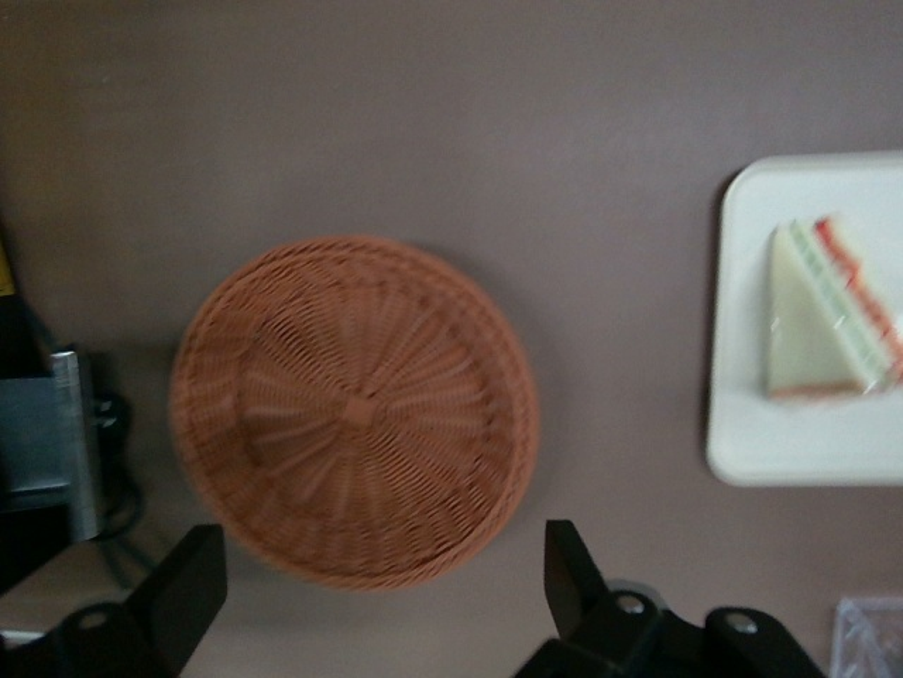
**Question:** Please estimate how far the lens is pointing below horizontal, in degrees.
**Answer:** 78

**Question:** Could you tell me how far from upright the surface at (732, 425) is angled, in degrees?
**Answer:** 89

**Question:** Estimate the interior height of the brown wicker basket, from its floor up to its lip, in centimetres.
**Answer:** 4.9

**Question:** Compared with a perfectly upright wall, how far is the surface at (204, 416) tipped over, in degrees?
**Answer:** 27

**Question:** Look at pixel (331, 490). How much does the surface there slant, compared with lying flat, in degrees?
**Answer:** 2

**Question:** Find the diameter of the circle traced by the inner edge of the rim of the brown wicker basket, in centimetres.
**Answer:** 27.6

